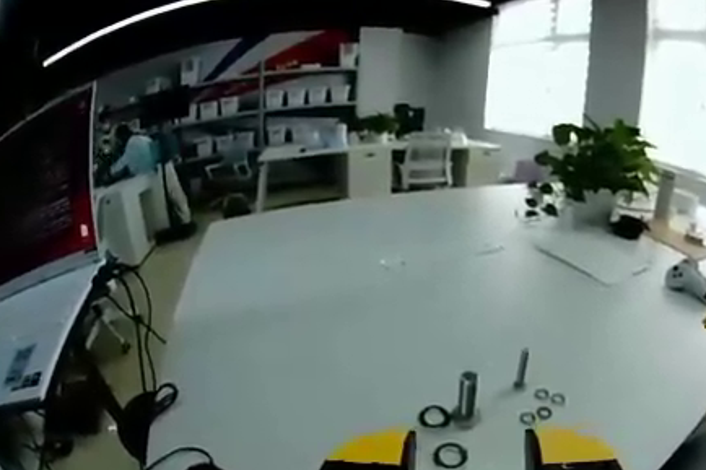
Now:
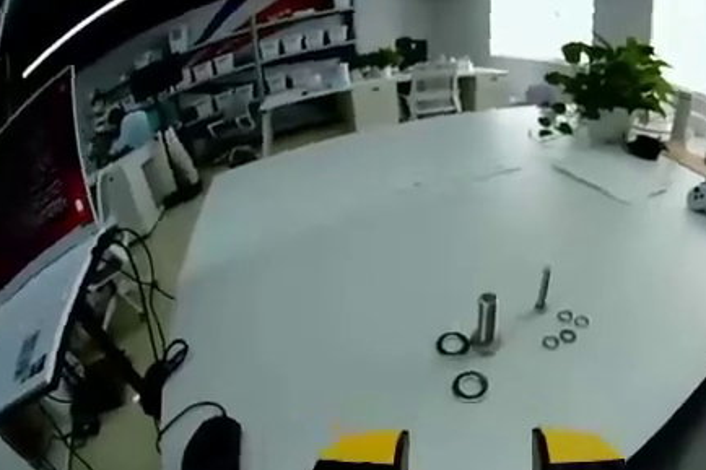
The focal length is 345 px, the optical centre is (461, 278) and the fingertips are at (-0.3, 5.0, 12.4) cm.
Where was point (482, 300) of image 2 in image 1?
[463, 377]
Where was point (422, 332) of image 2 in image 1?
[404, 403]
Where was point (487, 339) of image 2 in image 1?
[467, 414]
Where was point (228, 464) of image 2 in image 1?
out of view
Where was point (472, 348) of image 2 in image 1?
[453, 422]
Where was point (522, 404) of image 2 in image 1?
out of view
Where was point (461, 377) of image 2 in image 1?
[442, 448]
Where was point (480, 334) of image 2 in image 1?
[461, 409]
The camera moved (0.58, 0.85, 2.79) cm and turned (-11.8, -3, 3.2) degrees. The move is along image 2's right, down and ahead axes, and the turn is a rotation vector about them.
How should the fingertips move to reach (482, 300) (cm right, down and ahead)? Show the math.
Match in image 1: (463, 377)
Lens distortion: small
Without the rotation = (463, 377) rotated by (11.8, 3, -3.2) degrees = (484, 303)
Shift in y = 303 - 300 = 3 px, too small to triangulate
Depth by eye ≈ 33.3 cm
Right of the camera = (x - centre x) * depth / focal length = (482 - 461) * 33.3 / 345 = 2.0 cm
Down from the camera = (y - centre y) * depth / focal length = (300 - 278) * 33.3 / 345 = 2.1 cm
From the fingertips = (right, down, depth) - fingertips = (2.0, 2.1, 33.3) - (-0.3, 5.0, 12.4) = (2.3, -2.9, 20.9) cm
Between the fingers? no
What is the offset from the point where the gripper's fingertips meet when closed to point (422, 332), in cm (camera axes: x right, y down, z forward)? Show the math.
Match in image 1: (404, 403)
Lens distortion: too large to triangulate
Depth by eye ≈ 38.9 cm
Right of the camera ≈ -4.5 cm
Down from the camera ≈ 6.2 cm
From the fingertips = (right, down, depth) - fingertips = (-4.5, 6.2, 38.9) - (-0.3, 5.0, 12.4) = (-4.2, 1.2, 26.5) cm
Between the fingers? no
